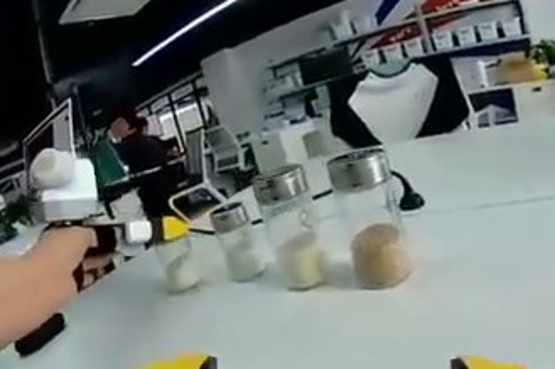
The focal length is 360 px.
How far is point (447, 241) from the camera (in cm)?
38.5
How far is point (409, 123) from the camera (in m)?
1.156
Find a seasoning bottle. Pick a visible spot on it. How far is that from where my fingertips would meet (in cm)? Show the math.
Where the fingertips would meet: pixel (362, 346), depth ≈ 12.8 cm
Seasoning bottle: pixel (361, 176), depth ≈ 30.5 cm
Forward = object depth - fingertip depth = 30.5 - 12.8 = 17.7 cm
Right of the fingertips ≈ 1.4 cm
Down from the fingertips ≈ -7.7 cm
Total distance = √(forward² + right² + down²) = √(17.7² + 1.4² + (-7.7)²) = 19.4 cm
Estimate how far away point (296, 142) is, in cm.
370.5
